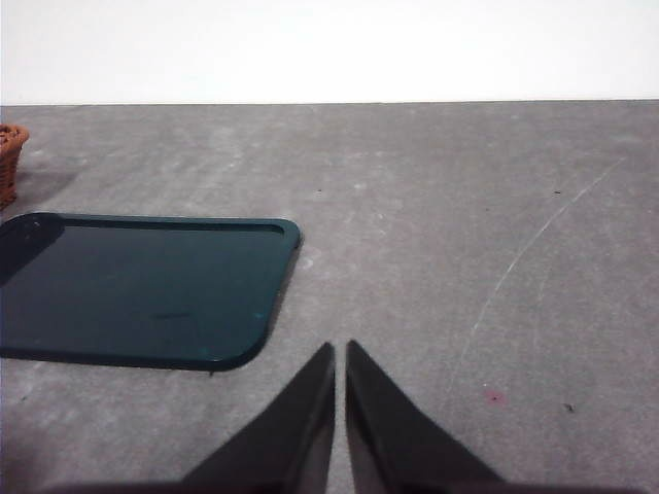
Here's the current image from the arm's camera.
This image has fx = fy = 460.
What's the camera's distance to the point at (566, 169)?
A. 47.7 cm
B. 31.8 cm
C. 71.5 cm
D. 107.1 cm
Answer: A
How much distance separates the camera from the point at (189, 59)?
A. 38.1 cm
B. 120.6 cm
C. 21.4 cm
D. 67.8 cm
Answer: D
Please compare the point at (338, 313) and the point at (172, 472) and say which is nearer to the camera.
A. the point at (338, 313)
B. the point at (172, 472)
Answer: B
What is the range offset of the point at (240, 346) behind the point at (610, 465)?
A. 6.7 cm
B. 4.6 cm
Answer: A
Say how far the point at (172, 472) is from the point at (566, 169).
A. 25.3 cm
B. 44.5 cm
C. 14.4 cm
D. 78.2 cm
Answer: B
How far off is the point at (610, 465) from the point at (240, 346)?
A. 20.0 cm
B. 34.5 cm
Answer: A
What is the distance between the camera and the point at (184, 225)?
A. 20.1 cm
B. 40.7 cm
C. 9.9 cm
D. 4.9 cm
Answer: B
